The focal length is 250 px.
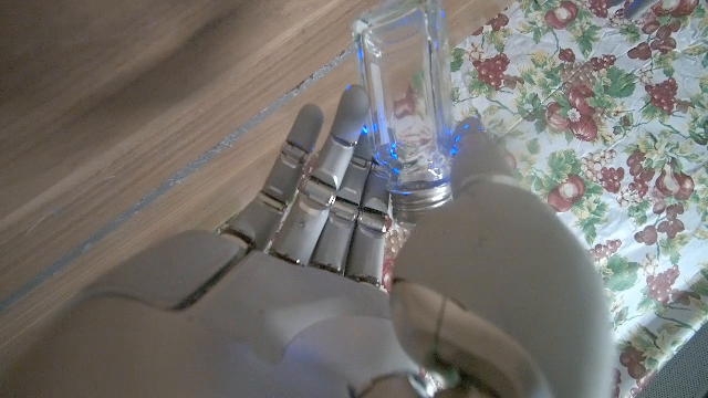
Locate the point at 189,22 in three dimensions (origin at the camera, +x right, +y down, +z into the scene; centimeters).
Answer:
(-9.4, -9.5, 13.8)

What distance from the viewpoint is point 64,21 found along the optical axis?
10.5cm

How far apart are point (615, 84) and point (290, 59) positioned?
2.554ft

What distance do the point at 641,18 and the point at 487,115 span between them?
0.47 m

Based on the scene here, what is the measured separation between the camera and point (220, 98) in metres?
0.20

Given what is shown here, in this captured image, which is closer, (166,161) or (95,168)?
(95,168)

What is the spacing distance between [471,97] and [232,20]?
0.54 meters

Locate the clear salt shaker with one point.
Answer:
(404, 100)

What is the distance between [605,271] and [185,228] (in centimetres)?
84.1

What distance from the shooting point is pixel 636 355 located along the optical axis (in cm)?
54.0

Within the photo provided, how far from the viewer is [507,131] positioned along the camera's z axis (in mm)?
559

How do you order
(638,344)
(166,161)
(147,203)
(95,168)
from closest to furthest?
(95,168) < (166,161) < (147,203) < (638,344)

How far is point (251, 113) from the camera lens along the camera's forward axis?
0.25 meters

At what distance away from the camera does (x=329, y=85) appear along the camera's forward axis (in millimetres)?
311

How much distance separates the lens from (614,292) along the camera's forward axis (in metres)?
0.55

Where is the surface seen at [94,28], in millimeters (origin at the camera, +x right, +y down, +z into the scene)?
(-120, -76, 113)

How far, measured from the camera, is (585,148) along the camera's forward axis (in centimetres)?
56.5

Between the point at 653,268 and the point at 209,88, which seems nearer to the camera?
the point at 209,88
